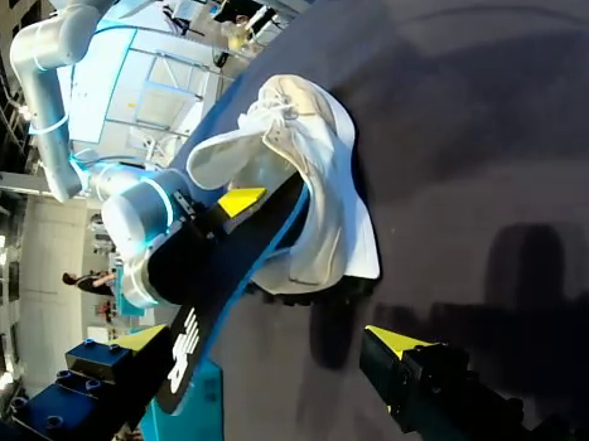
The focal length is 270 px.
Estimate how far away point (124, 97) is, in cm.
320.7
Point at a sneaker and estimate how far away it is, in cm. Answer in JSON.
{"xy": [297, 129], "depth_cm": 23.5}
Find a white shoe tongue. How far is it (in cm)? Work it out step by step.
Pixel: (217, 158)
Edges: (189, 176), (262, 139)
Size in the image = √((262 − 189)² + (176 − 139)²) = 82 px
Real size ≈ 7.5 cm
Distance from the camera = focal length × real size / size in the image = 270 × 7.5 / 82 = 24.7 cm
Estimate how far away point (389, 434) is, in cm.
17.4
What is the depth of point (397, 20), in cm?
20.9
